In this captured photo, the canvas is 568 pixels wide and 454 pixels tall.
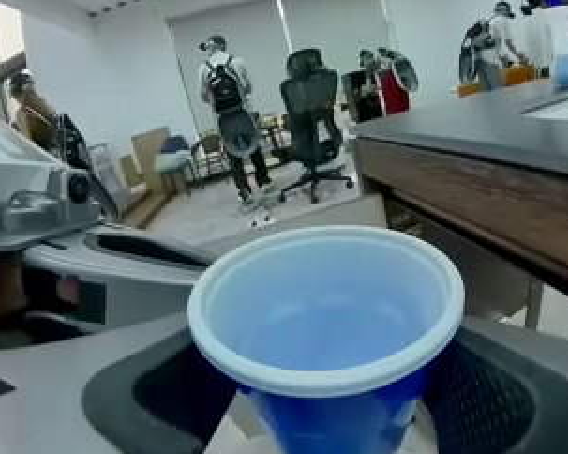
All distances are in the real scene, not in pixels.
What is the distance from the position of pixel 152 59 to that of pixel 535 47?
17.864 feet

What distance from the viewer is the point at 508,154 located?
0.454 feet

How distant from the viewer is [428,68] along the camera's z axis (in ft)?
13.135

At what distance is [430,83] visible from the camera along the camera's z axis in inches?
161.94

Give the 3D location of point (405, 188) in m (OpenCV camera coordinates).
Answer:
(0.129, -0.039, 0.282)

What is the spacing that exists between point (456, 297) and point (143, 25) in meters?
5.012

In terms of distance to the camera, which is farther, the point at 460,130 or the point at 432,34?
the point at 432,34

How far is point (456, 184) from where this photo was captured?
0.650 ft

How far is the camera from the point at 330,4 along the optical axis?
11.935ft

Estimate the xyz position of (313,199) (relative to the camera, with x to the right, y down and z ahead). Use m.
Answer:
(0.251, -0.226, 2.379)

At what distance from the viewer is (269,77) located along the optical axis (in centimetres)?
409.3

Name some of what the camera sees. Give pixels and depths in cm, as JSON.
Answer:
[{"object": "cup", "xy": [328, 342], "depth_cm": 10.7}]

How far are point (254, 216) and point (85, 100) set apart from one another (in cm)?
347.7

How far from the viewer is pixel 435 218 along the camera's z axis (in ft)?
0.854

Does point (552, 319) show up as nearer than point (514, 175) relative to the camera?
No

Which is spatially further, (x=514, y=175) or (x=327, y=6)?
(x=327, y=6)

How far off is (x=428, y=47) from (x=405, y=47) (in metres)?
0.448

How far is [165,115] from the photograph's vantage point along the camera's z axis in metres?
4.063
